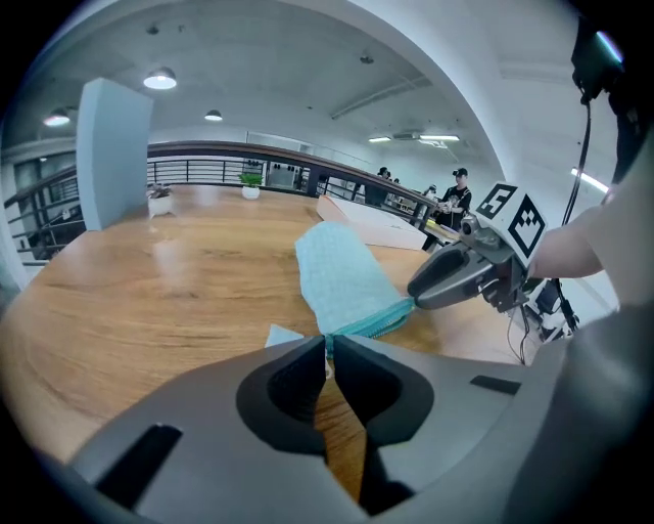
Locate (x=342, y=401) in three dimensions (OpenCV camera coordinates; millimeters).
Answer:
(11, 110, 95)

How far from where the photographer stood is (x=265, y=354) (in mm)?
71

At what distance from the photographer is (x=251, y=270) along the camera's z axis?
0.644 feet

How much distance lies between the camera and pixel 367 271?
19.0cm

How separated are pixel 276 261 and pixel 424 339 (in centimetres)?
23.2

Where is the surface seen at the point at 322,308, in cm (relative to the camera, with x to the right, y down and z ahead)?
(-0.6, 4.8, 15.1)

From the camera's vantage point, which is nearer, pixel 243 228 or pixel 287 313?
pixel 287 313

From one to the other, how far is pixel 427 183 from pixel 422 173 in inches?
16.14

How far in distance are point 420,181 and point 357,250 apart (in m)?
5.91

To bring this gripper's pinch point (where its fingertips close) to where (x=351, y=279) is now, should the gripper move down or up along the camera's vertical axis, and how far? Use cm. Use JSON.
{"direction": "up", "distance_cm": 3.1}

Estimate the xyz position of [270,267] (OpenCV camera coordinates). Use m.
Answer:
(-0.083, 0.010, 0.212)

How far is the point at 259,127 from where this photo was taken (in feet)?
13.26

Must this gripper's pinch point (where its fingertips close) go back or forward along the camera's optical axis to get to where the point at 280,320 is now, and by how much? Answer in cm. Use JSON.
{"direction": "forward", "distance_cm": 3.6}

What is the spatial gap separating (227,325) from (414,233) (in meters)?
0.50

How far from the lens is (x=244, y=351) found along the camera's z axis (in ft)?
0.36

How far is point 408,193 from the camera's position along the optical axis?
117.5 cm

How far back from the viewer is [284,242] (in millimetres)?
288

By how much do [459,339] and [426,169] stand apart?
5968 mm

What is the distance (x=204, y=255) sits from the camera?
0.19m

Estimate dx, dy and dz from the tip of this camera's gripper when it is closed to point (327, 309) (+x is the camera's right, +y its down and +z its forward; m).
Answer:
(-0.009, -0.004, 0.040)

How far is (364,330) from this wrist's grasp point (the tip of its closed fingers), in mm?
45

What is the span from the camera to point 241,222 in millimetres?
319

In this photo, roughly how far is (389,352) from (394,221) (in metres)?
0.48

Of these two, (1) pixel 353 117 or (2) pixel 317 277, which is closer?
(2) pixel 317 277

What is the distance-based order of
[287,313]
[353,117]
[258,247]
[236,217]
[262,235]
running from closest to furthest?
1. [287,313]
2. [258,247]
3. [262,235]
4. [236,217]
5. [353,117]

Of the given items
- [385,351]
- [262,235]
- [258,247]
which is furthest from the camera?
[262,235]

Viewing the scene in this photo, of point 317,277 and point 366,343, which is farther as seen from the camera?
point 317,277
